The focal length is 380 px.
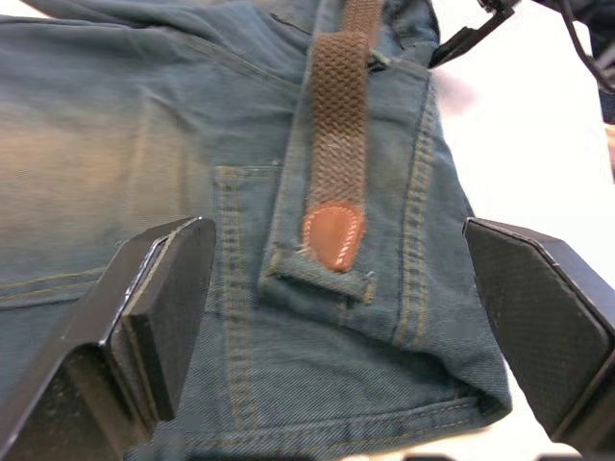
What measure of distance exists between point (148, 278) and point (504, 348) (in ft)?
0.25

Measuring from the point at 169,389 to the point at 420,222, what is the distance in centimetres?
18.3

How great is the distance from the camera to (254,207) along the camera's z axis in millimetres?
225

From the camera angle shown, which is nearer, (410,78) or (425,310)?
(425,310)

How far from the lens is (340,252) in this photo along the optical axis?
201 mm

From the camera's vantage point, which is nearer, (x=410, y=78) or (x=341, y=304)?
(x=341, y=304)

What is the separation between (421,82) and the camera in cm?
27.1

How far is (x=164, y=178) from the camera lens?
0.764 ft

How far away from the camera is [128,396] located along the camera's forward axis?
0.06m

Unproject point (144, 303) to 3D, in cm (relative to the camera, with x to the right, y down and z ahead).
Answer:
(-2.6, 1.2, 6.0)

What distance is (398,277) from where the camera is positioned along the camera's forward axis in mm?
200

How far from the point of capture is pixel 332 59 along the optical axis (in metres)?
0.24

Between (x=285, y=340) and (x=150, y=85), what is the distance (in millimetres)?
194

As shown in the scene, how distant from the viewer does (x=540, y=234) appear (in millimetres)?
78

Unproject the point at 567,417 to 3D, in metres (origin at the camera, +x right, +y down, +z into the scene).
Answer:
(0.045, 0.033, 0.065)

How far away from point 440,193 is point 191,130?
0.17 meters

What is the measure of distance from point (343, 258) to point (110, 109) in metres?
0.18

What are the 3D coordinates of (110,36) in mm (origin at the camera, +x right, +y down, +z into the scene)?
(-137, -133, 259)

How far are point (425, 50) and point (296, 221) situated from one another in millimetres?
180

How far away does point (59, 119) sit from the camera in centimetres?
23.9
